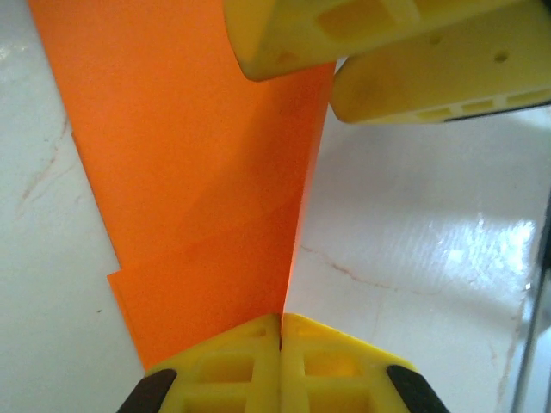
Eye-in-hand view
**How far are the surface at <209, 372> and the surface at <458, 299> from each other? Answer in cm. Just the number.**
14.8

**depth of the surface at <218, 350>
Answer in cm. Just the number.**
7.1

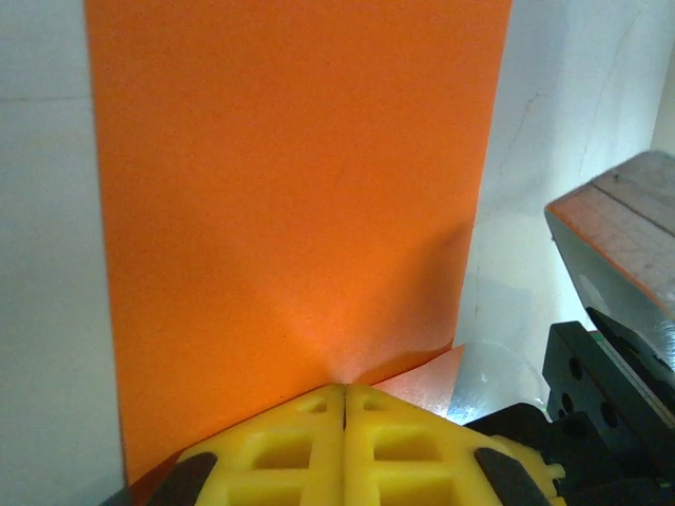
**How far are the surface at <413, 143> and the surface at <645, 452> from each other? Answer in cm. Just the number.**
9.0

**depth of the surface at <437, 43>
Answer in cm. Just the number.**
9.6

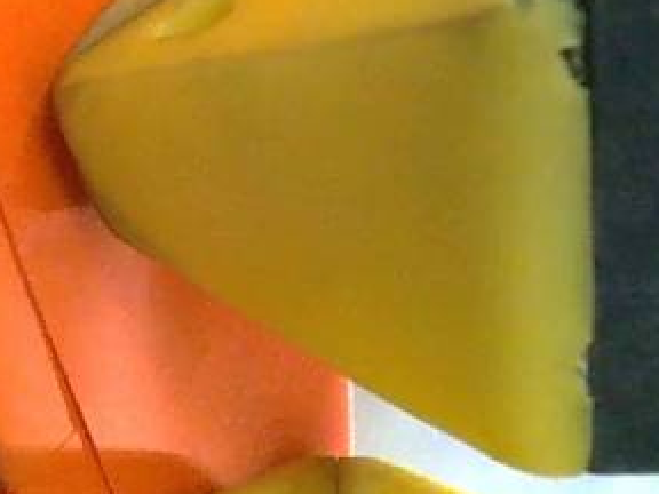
**How far are the surface at <179, 431> and the surface at <10, 492> from each other? Answer in cm. Just the number.**
1.5

**depth of the surface at <78, 76>
Answer in cm. Just the number.**
5.7

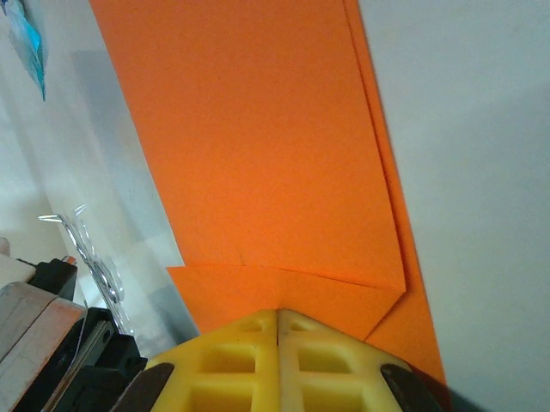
**How far are the surface at <60, 166> and the surface at <288, 232> from each other? Answer in cm. Just the number.**
36.7

**depth of the surface at <288, 232>
Answer in cm. Just the number.**
8.2

